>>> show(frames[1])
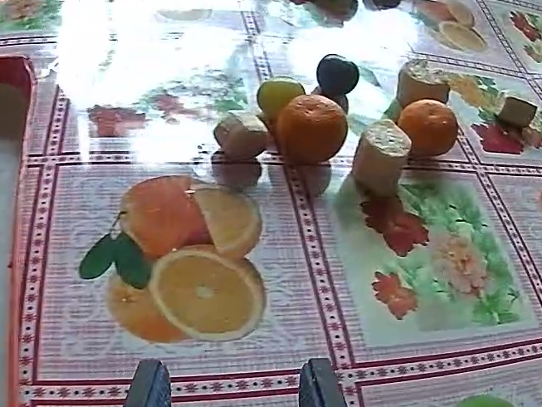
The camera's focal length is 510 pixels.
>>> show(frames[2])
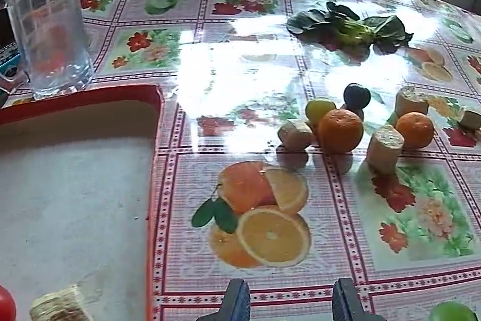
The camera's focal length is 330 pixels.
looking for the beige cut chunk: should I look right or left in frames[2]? Right
